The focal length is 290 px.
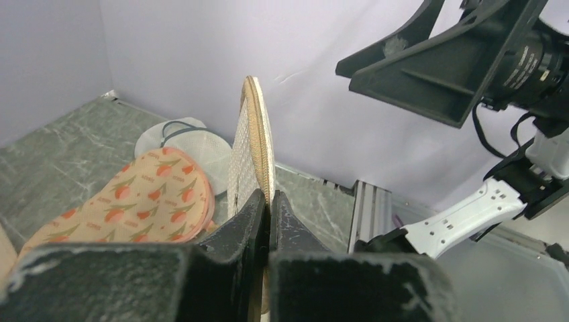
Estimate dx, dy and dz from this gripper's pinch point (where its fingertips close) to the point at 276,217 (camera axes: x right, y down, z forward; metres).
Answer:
(0.003, 0.002, -0.046)

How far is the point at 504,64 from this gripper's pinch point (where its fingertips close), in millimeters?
203

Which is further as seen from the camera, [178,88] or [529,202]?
[178,88]

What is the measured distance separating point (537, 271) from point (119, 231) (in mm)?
886

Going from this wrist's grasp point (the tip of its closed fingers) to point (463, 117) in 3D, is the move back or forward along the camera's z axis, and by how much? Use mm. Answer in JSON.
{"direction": "forward", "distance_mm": 45}

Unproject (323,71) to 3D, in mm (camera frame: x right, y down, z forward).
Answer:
(82, -190, 602)

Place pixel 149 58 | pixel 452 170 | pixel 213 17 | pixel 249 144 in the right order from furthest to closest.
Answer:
pixel 149 58 > pixel 452 170 > pixel 213 17 > pixel 249 144

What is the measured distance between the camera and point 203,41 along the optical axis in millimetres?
640

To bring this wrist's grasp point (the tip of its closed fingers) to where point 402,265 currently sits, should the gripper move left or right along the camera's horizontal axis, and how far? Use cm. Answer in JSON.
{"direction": "right", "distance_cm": 2.0}

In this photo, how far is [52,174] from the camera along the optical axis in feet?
1.79

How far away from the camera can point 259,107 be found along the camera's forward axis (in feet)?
0.46

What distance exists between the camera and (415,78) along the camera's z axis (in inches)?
7.83

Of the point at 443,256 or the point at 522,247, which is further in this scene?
the point at 522,247

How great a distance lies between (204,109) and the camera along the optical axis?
2.467 ft

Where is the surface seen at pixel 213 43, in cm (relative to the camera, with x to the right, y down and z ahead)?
(-15.4, -26.4, 63.6)

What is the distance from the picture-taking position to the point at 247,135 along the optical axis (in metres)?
0.15

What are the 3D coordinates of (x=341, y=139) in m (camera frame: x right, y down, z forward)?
(0.136, -0.056, 0.688)

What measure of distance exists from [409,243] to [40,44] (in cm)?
76.9

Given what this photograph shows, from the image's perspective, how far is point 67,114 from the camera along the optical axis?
26.49 inches

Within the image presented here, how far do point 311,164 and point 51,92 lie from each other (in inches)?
24.19

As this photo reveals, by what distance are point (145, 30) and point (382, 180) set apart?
2.205ft

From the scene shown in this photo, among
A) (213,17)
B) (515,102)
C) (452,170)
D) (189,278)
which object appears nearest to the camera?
(189,278)

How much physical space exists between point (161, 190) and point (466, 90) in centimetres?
50.8

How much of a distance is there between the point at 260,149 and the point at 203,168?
0.51m

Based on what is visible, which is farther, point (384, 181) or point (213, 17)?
point (384, 181)

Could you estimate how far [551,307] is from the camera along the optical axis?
594 mm

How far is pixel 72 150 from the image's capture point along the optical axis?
0.60 meters
